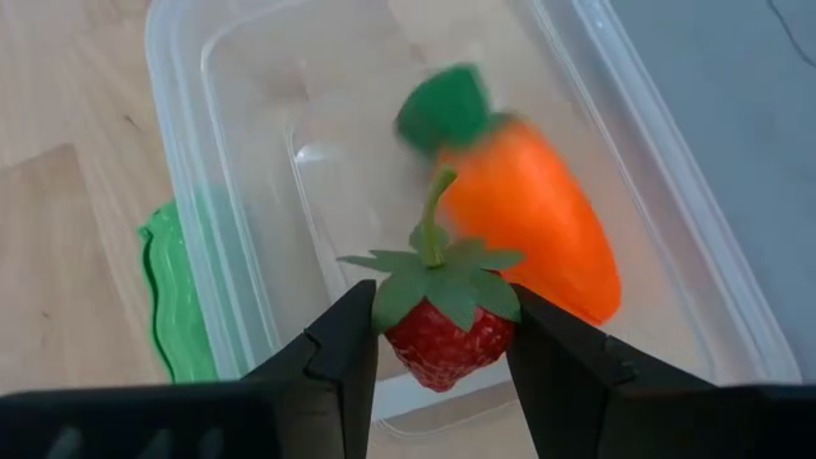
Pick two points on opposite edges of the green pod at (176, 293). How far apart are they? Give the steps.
True span ≈ 1.5 cm
Endpoints: (150, 301), (195, 289)
Span in the image = √((195 − 150)² + (301 − 289)²) = 47 px
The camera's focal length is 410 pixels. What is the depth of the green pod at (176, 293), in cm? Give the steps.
Depth = focal length × true span ÷ span in the image = 410 × 1.5 ÷ 47 = 13.1 cm
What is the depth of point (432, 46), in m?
0.161
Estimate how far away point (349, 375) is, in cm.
6.3
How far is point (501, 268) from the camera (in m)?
0.100
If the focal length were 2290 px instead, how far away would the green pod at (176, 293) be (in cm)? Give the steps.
Depth = focal length × true span ÷ span in the image = 2290 × 1.5 ÷ 47 = 73.1 cm
